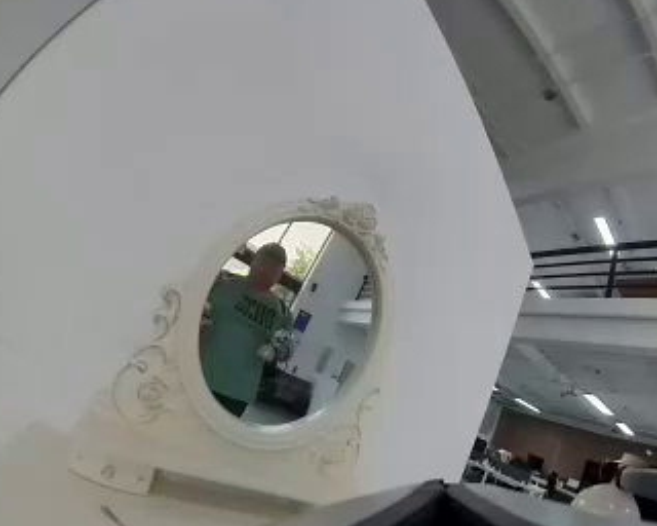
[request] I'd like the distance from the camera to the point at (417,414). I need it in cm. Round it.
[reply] 93cm
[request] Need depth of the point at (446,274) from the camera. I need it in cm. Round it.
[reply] 105cm
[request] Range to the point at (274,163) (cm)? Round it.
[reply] 84cm
